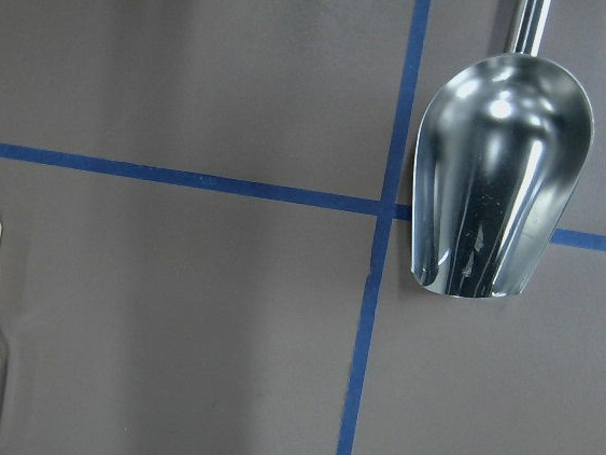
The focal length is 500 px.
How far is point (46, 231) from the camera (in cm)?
34.8
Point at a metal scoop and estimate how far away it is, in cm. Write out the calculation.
Location: (488, 171)
Endpoints: (450, 294), (546, 16)
Apparent size = √((546 − 450)² + (294 − 16)²) = 294 px
Real size ≈ 18.8 cm
Distance = focal length × real size ÷ apparent size = 500 × 18.8 ÷ 294 = 32.0 cm
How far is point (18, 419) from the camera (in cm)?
35.5
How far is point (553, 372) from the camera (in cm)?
32.9
